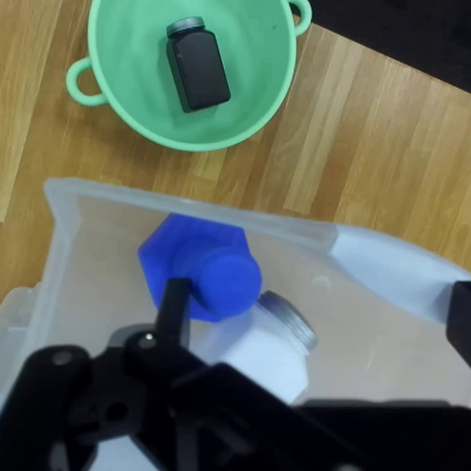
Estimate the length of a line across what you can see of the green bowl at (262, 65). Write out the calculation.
Actual size ~ 17.1 cm
Edges: (65, 76), (292, 76)
Apparent size = 292 - 65 = 227 px
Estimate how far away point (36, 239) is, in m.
0.405
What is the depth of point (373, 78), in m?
0.458
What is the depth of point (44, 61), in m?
0.383
